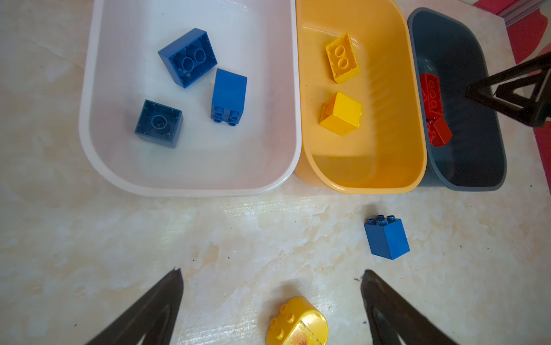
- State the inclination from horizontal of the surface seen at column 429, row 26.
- 82 deg
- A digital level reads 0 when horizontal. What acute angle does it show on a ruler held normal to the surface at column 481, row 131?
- 2 deg
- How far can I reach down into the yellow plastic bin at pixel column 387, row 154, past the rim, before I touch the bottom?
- 6.3 cm
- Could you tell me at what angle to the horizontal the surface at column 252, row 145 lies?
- 1 deg
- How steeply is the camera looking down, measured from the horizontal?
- 69 deg
